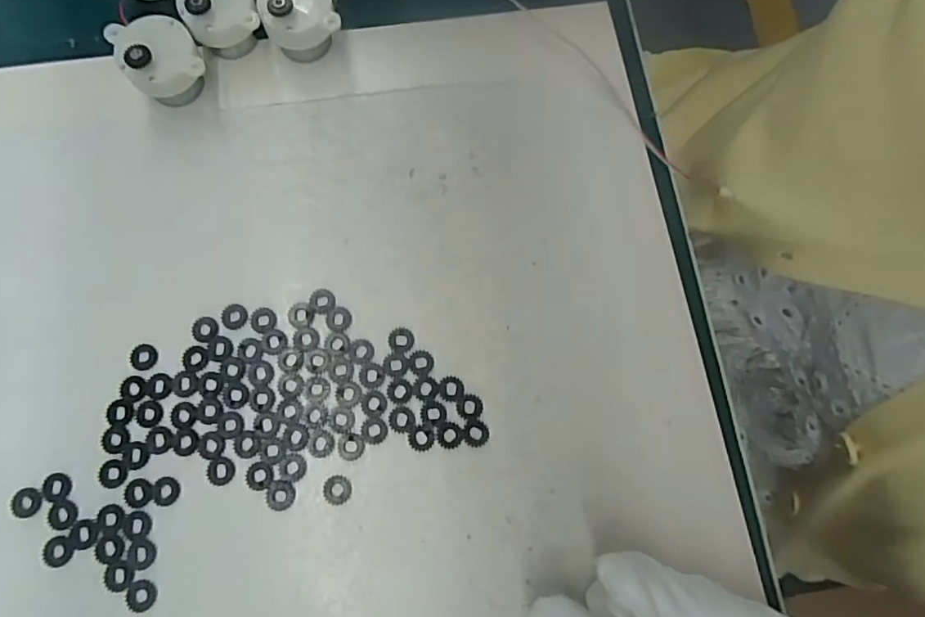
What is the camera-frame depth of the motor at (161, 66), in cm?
24.4
